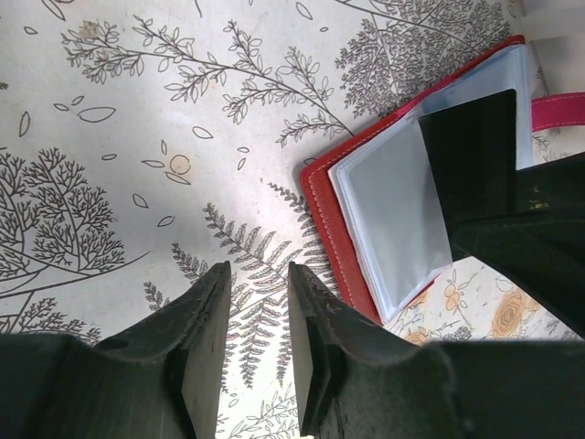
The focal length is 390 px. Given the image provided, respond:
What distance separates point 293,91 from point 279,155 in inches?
1.04

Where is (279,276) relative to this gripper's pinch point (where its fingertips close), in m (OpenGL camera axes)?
(0.006, -0.005, -0.029)

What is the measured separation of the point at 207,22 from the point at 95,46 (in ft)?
0.127

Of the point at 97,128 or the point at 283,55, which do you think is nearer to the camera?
the point at 97,128

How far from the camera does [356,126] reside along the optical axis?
181mm

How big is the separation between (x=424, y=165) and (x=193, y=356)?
0.161 meters

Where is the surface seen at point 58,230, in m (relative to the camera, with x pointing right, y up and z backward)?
(-0.077, -0.003, -0.124)

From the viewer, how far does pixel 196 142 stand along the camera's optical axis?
142 millimetres

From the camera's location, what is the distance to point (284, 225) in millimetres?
173

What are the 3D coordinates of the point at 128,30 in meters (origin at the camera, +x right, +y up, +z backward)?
(-0.052, 0.060, -0.122)

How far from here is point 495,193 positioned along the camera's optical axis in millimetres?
209

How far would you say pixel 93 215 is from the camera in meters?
0.129

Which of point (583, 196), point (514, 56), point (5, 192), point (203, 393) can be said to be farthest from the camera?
point (514, 56)

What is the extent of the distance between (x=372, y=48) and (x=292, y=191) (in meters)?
0.072

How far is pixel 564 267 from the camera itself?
0.536 feet

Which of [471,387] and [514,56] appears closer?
[471,387]

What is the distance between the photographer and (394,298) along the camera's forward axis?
0.208 meters

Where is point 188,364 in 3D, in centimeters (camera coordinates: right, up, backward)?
(-1.8, -2.5, -6.5)

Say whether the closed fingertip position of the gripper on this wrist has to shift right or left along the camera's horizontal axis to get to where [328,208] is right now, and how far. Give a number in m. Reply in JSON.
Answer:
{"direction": "right", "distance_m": 0.028}

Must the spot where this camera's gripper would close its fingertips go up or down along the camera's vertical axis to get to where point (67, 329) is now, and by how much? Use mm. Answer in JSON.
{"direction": "down", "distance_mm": 19}

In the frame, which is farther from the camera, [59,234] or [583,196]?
[583,196]

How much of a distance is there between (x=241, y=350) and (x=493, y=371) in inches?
6.18

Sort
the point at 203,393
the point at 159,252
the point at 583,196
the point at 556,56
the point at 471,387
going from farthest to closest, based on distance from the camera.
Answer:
the point at 556,56
the point at 583,196
the point at 159,252
the point at 203,393
the point at 471,387

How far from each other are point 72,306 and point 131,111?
0.232 feet

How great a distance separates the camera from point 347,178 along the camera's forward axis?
6.76 inches

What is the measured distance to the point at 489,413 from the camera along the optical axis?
0.099 ft

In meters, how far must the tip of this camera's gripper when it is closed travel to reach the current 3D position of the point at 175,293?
0.035
